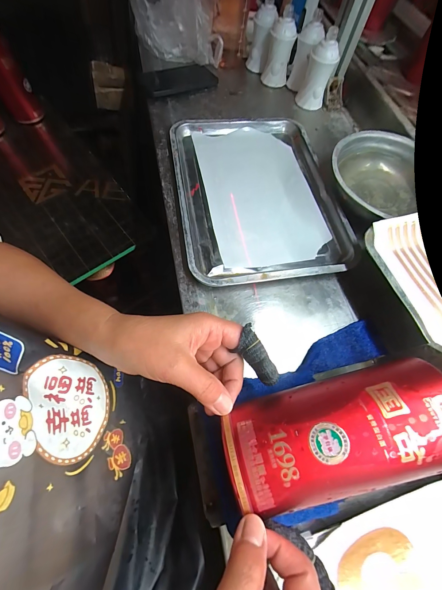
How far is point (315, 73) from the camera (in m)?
0.48
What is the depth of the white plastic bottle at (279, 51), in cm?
53.7
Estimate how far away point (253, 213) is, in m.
0.41
